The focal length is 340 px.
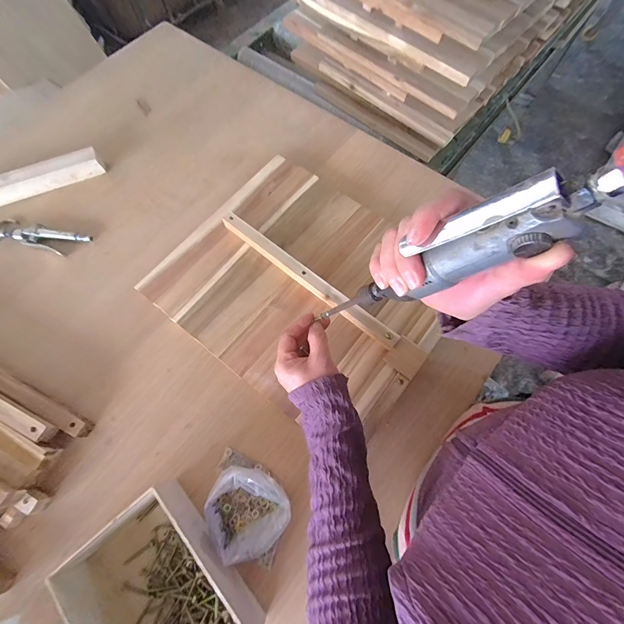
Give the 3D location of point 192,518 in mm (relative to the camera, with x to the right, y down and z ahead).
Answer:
(-142, 245, 397)

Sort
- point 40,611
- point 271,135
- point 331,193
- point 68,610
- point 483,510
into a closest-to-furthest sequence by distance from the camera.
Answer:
point 483,510 → point 68,610 → point 40,611 → point 331,193 → point 271,135

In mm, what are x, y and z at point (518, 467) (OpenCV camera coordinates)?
(145, 109, 235)

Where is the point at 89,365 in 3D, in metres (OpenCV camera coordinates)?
(-0.337, 0.081, 0.508)

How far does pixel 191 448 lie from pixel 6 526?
0.233 m

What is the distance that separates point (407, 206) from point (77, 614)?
0.684 meters

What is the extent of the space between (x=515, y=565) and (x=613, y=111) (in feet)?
8.718

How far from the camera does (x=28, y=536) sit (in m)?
0.424

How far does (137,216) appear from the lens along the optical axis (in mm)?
604

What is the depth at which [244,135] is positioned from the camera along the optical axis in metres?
0.671

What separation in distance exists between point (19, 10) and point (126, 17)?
3.102 feet

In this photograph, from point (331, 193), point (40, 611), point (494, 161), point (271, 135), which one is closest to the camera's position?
point (40, 611)

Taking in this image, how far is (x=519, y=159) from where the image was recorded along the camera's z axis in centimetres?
183.1

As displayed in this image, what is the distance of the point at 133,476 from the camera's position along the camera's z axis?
1.468 feet

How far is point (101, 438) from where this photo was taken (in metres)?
0.467

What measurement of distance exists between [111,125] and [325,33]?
0.482 m

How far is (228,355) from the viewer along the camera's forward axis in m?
0.492

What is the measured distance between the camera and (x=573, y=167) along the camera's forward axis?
1.951 metres

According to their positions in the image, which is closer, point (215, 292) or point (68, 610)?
point (68, 610)

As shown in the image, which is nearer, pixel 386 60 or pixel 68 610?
pixel 68 610

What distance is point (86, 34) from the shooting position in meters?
1.231

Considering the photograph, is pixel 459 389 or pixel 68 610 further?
pixel 459 389

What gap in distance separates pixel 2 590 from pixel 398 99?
99.0 centimetres
